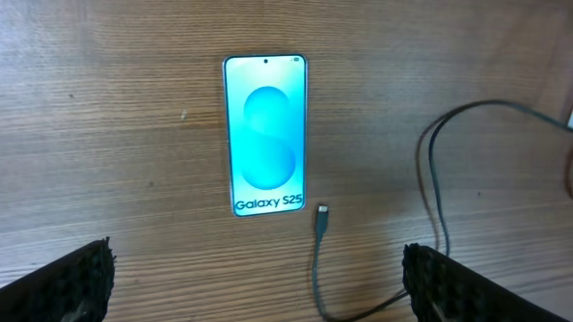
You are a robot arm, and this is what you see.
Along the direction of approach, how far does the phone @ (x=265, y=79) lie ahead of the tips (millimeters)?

190

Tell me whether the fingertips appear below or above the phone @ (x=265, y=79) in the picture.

below

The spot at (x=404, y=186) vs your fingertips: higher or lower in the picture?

higher

